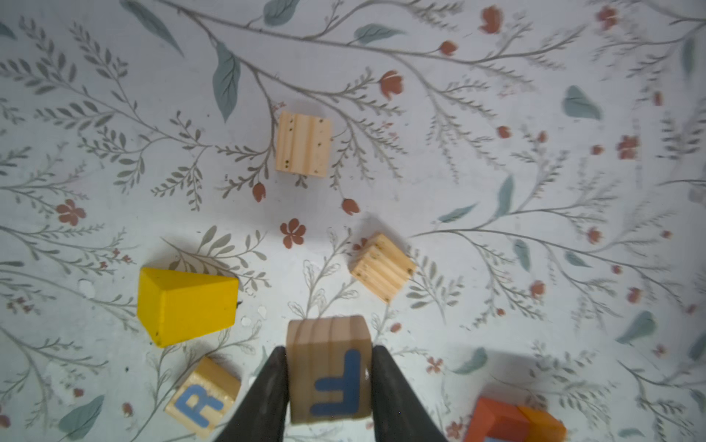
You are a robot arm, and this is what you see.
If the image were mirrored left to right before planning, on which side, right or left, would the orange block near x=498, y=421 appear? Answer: left
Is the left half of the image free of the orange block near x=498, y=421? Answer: yes
